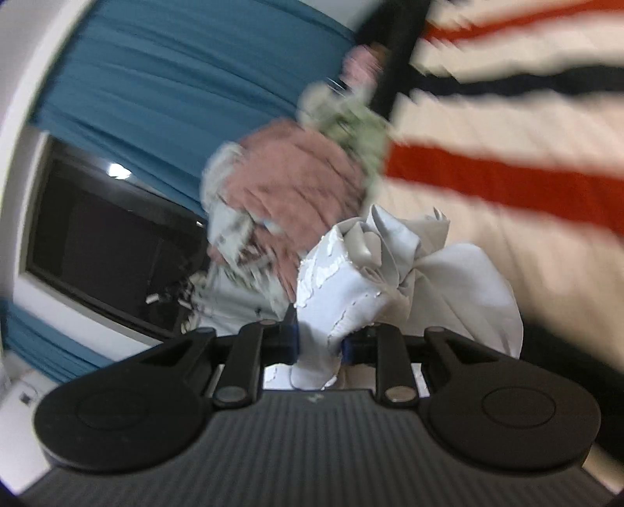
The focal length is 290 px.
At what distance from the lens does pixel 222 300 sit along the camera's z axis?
150.8cm

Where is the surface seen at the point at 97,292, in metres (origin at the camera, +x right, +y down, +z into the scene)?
(-1.549, 0.351, 1.594)

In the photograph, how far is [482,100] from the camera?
39.9 cm

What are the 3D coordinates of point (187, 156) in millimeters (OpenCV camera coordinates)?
(-723, -482, 1454)

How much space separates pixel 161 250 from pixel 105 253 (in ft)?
1.438

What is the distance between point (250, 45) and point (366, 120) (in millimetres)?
944

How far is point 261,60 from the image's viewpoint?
143.8 centimetres

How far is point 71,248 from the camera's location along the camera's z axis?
4.897ft

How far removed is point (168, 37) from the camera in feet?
4.084

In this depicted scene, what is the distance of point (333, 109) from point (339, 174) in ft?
1.147

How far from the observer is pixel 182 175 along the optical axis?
4.836 ft

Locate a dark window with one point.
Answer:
[105, 242]

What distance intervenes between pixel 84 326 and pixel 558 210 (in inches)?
94.76

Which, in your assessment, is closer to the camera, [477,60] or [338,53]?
[477,60]

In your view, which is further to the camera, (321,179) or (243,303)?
(243,303)

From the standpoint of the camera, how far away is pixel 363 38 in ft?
4.478

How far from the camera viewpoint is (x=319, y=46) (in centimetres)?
150.5

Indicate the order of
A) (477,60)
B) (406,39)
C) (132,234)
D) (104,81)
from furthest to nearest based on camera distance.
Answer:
(132,234)
(104,81)
(406,39)
(477,60)
